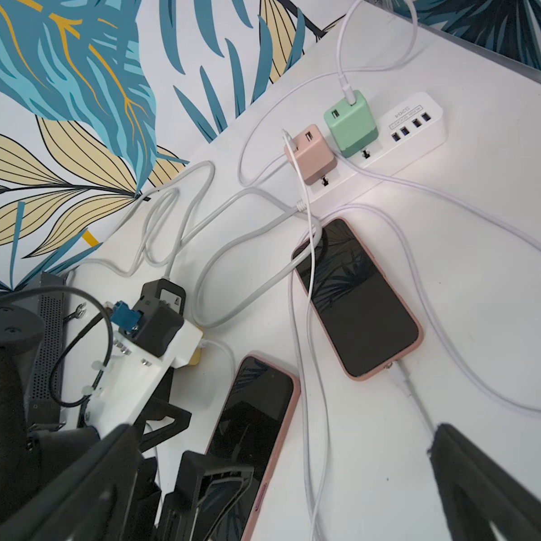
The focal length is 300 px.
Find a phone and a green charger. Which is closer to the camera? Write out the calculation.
Phone: at (369, 322), depth ≈ 27.0 cm
Green charger: at (350, 122), depth ≈ 29.7 cm
Depths: 27.0 < 29.7
Closer: phone
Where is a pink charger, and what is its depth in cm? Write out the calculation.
Position in the image: (314, 156)
Edges: (298, 134), (324, 176)
Size in pixels = √((324 - 298)² + (176 - 134)²) = 49 px
True size ≈ 4.9 cm
Depth = focal length × true size / size in pixels = 300 × 4.9 / 49 = 30.0 cm
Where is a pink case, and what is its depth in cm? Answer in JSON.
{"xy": [359, 378], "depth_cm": 25.7}
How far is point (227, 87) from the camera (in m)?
0.54
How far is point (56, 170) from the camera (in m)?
0.53
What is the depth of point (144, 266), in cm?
51.7
